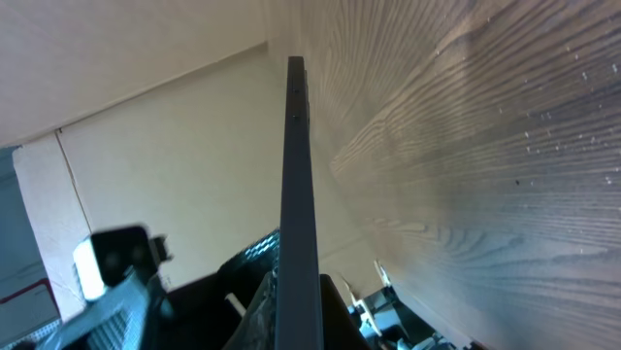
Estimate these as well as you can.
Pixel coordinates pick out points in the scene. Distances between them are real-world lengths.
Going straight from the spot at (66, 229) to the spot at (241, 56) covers 685 mm.
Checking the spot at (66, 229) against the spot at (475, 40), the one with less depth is the spot at (475, 40).
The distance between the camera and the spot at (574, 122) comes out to 167 mm.
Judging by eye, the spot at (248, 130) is 917 mm from the camera.
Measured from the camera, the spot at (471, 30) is 201 mm away.
